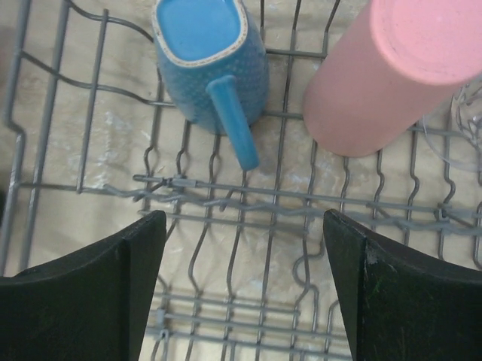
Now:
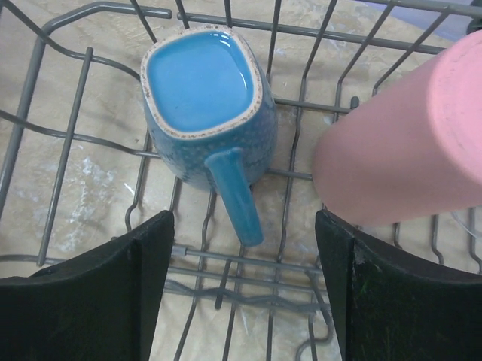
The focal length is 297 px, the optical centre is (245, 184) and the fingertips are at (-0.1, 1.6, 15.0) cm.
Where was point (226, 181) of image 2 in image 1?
[225, 106]
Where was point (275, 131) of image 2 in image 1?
[267, 76]
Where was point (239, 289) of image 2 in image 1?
[242, 215]
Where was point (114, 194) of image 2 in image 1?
[133, 140]
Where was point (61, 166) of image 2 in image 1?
[89, 116]
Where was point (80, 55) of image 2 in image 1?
[98, 17]
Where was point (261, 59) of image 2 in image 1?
[256, 14]
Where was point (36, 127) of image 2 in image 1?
[67, 79]
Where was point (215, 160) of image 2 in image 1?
[213, 86]
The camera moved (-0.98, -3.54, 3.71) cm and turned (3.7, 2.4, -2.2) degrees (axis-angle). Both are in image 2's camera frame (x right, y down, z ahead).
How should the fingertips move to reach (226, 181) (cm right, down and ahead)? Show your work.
Same point in image 1: (225, 106)
Lens distortion: small
Corrected for the turn = (225, 106) rotated by (-3.7, -2.4, 2.2) degrees = (215, 125)
Disparity in y = 125 - 181 = -56 px
Pixels from centre = 125 - 184 = -59 px
Depth = (focal length * move down - pixels from centre * move ahead) / disparity = (297 * (-3.54) - (-59) * 3.71) / (-56) = (-1051.38 - (-218.89)) / (-56) = -832.49 / (-56) = 14.9 cm
Right of the camera = (x - centre x) * depth / focal length = (226 - 245) * 14.9 / 297 = -1.0 cm
Down from the camera = (y - centre y) * depth / focal length = (181 - 184) * 14.9 / 297 = -0.2 cm
From the fingertips = (right, down, depth) - fingertips = (-1.0, -0.2, 14.9) - (-0.1, 1.6, 15.0) = (-0.9, -1.8, -0.1) cm
Is that point where the fingertips would close? maybe
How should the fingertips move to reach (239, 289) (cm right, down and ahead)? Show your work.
Same point in image 1: (242, 215)
Lens distortion: small
Corrected for the turn = (242, 215) rotated by (-3.7, -2.4, 2.2) degrees = (228, 234)
Disparity in y = 234 - 289 = -55 px
Pixels from centre = 234 - 184 = 50 px
Depth = (focal length * move down - pixels from centre * move ahead) / disparity = (297 * (-3.54) - 50 * 3.71) / (-55) = (-1051.38 - 185.5) / (-55) = -1236.88 / (-55) = 22.5 cm
Right of the camera = (x - centre x) * depth / focal length = (239 - 245) * 22.5 / 297 = -0.5 cm
Down from the camera = (y - centre y) * depth / focal length = (289 - 184) * 22.5 / 297 = 8.0 cm
From the fingertips = (right, down, depth) - fingertips = (-0.5, 8.0, 22.5) - (-0.1, 1.6, 15.0) = (-0.4, 6.4, 7.5) cm
Is that point where the fingertips would close? no
